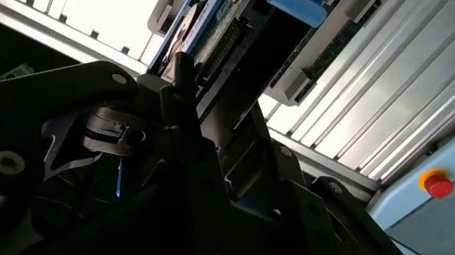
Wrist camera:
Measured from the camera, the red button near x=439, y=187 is 45.6 centimetres away.
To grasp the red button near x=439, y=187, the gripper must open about 3.1 centimetres.
